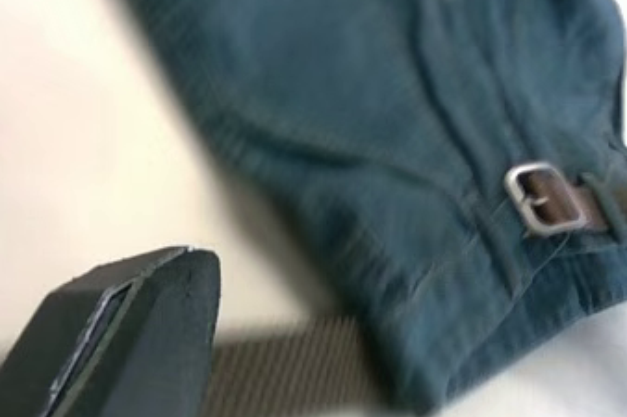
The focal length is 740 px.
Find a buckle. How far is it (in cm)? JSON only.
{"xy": [557, 197], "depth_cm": 35.0}
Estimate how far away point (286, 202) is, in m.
0.247
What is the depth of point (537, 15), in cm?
42.9
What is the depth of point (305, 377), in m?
0.233
